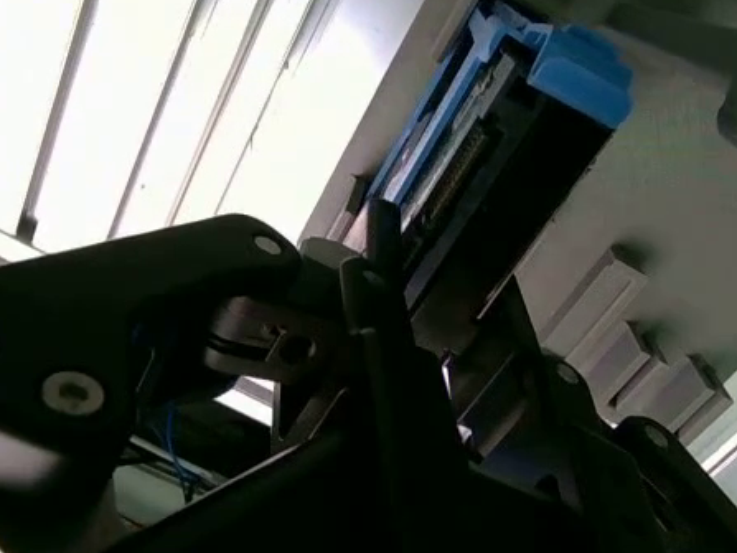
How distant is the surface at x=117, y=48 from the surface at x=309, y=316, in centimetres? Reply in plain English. About 21.1 centimeters, straight-line.
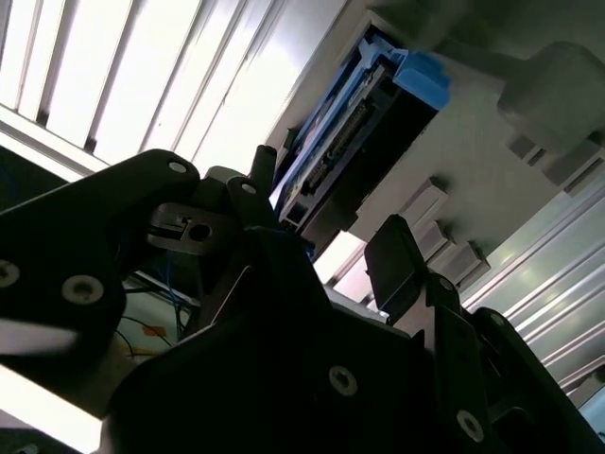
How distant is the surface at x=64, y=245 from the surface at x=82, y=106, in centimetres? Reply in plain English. About 26.6 centimeters, straight-line.
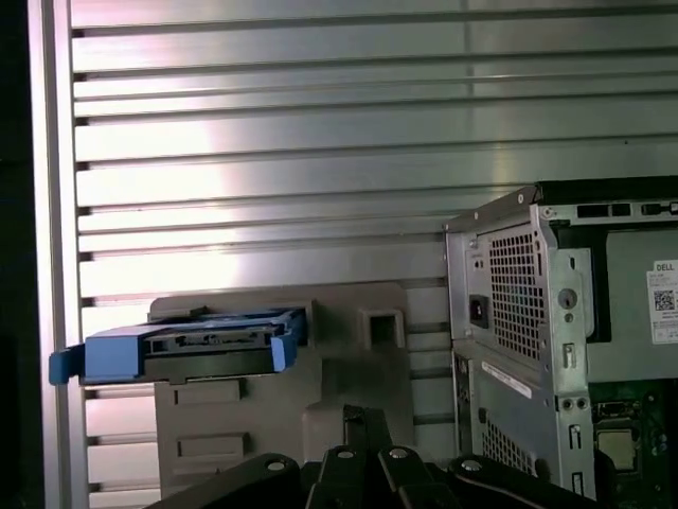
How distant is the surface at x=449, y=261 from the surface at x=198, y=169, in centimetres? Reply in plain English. About 23.3 centimeters, straight-line.
